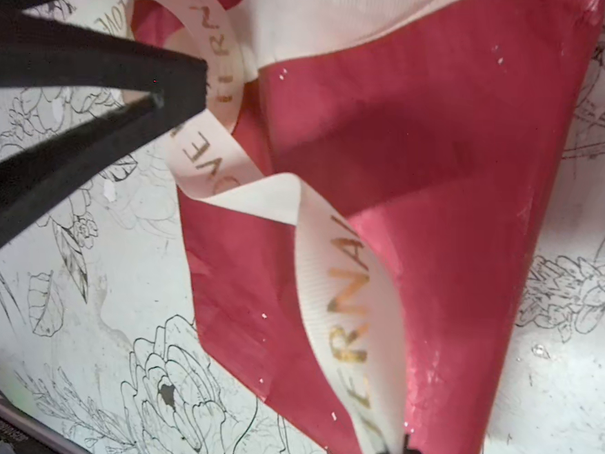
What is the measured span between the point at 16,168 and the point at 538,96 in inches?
5.40

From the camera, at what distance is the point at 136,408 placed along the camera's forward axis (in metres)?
0.317

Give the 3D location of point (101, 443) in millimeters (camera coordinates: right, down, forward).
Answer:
(-130, 137, 353)

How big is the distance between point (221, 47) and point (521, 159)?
0.110m

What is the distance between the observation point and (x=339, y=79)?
138 mm

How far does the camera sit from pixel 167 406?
0.977 feet

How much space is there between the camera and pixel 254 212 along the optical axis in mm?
145

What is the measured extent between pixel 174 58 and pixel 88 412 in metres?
0.293

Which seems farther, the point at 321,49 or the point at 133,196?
the point at 133,196

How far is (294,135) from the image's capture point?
153mm

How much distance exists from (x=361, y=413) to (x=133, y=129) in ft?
0.310

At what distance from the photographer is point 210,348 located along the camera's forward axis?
0.237m

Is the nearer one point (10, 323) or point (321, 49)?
point (321, 49)

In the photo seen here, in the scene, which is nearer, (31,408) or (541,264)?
(541,264)

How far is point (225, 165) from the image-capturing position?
6.65 inches

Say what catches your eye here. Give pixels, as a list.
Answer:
- cream ribbon (354, 304)

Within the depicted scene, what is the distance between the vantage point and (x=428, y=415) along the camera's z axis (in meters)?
0.140

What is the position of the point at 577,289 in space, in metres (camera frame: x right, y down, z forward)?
(0.093, 0.020, 0.142)
